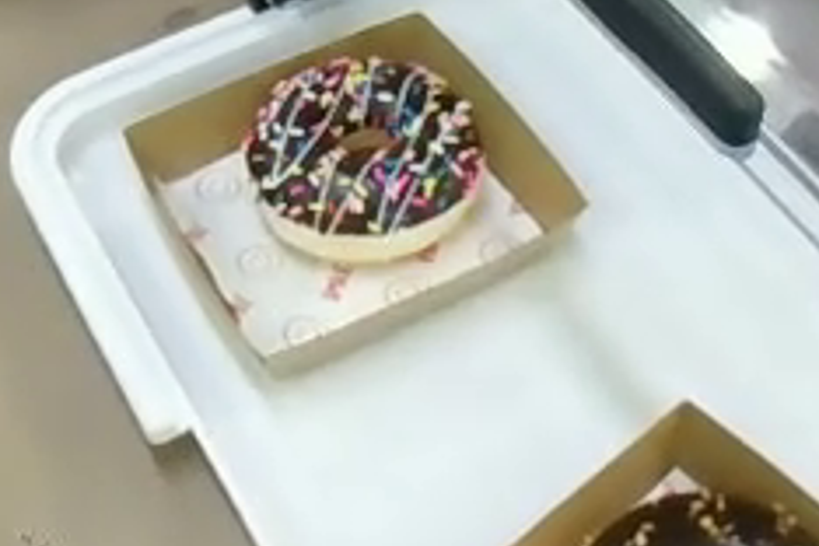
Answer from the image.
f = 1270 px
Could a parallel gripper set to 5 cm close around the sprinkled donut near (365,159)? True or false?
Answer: False
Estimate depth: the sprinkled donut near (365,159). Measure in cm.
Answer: 48.4
